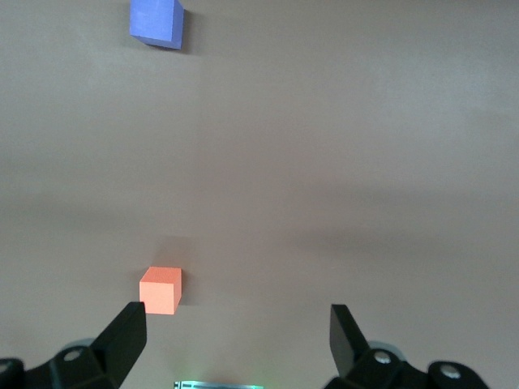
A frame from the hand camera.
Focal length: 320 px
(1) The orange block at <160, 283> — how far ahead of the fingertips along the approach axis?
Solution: 37.5 centimetres.
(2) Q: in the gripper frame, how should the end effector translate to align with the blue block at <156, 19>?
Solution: Shift 13.5 centimetres to the left and 27.5 centimetres up.
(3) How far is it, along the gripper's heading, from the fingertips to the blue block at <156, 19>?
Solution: That'd be 31.1 centimetres.
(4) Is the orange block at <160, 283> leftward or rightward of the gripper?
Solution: That's left.
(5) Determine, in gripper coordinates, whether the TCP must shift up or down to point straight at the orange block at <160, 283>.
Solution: In the gripper frame, pointing straight at the orange block at <160, 283> requires the gripper to move down.
